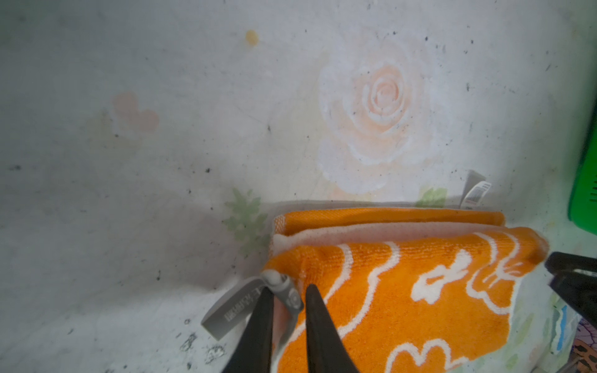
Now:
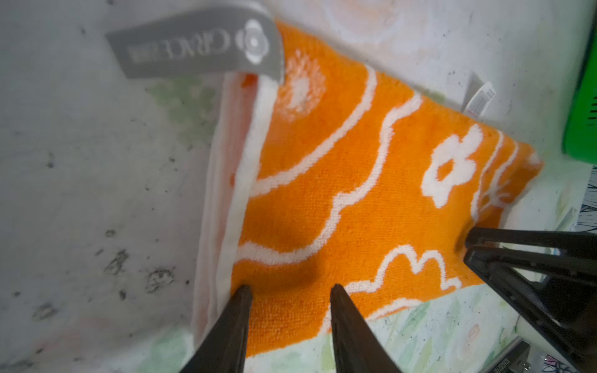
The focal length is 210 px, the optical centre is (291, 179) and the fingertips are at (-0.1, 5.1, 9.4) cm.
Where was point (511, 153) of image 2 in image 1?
[511, 251]
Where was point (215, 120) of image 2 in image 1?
[265, 235]
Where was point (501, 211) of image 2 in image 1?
[513, 284]
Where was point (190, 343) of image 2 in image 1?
out of view
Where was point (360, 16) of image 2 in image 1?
[376, 145]
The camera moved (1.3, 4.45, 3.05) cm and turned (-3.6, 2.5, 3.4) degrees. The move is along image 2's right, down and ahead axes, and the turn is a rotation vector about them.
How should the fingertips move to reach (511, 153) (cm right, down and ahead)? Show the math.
Same point in image 1: (511, 251)
Lens distortion: small, but non-square pixels can throw off triangulation
Depth by eye ~ 15.5 cm
Right of the camera = (x - centre x) * depth / focal length = (511 - 291) * 15.5 / 210 = 16.2 cm
Down from the camera = (y - centre y) * depth / focal length = (153 - 179) * 15.5 / 210 = -1.9 cm
Offset = (right, down, depth) - fingertips = (16.2, -1.9, 15.5) - (-0.1, 5.1, 9.4) = (16.3, -7.0, 6.1) cm
Between the fingers? no
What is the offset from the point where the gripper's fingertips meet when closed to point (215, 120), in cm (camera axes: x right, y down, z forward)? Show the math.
Same point in image 1: (265, 235)
Lens distortion: small, but non-square pixels can throw off triangulation
Depth by eye ~ 8.5 cm
Right of the camera ~ -3.1 cm
Down from the camera ~ -2.2 cm
Offset = (right, down, depth) - fingertips = (-3.1, -2.2, 8.5) - (-0.1, 5.1, 9.4) = (-3.0, -7.3, -0.9) cm
Between the fingers? no
